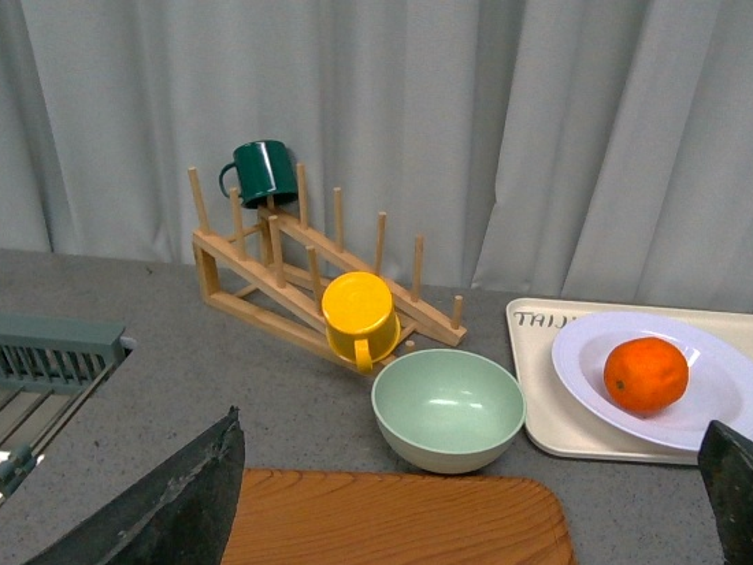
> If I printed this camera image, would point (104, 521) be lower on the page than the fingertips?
yes
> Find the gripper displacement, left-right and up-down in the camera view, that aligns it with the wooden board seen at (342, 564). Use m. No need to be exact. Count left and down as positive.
(0.06, 0.27)
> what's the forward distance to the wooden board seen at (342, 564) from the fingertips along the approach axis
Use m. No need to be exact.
0.18
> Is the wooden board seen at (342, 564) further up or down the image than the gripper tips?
down
